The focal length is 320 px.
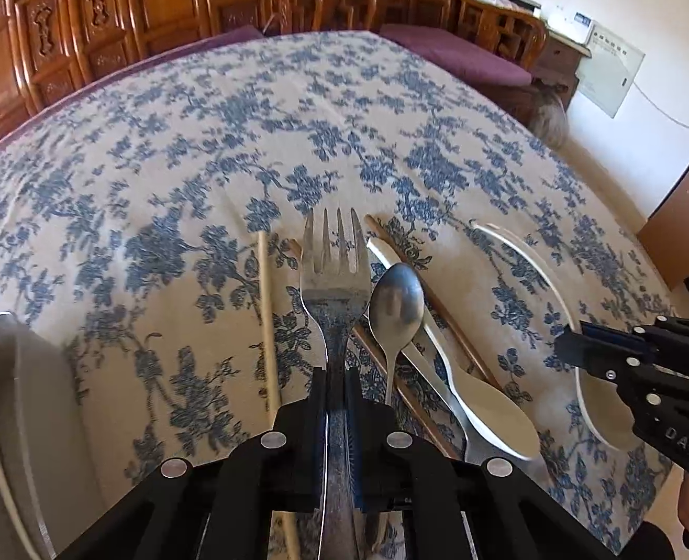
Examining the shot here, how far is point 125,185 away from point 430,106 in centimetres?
32.6

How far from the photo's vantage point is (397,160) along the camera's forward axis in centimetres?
25.8

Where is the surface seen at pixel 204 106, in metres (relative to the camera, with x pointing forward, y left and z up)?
(0.301, 0.155, 0.198)

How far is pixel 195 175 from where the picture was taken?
23.3 cm

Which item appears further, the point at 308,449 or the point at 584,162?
the point at 584,162

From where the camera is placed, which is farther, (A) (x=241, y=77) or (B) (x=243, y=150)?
(A) (x=241, y=77)

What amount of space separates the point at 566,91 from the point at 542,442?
1.743 meters

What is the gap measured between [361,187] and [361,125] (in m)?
0.094

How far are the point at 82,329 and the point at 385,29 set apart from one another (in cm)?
117.7

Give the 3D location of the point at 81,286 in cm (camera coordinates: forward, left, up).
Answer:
(17.1, 18.4, -0.2)

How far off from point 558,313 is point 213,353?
224mm

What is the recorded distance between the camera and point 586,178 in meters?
1.279

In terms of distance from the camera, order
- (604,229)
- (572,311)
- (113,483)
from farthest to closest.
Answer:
(604,229)
(572,311)
(113,483)

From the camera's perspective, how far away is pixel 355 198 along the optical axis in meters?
0.227

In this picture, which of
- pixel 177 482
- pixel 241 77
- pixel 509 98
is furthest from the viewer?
pixel 509 98

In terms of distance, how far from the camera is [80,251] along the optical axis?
187mm

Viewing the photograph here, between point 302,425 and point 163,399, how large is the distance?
0.332ft

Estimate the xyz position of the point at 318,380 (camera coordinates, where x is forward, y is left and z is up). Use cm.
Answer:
(11.1, 0.9, -3.6)

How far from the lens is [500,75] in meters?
0.759

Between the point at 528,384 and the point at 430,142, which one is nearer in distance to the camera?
the point at 528,384

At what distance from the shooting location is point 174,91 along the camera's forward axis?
0.329m

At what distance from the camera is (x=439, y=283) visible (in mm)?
193

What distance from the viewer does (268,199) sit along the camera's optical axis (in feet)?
0.726
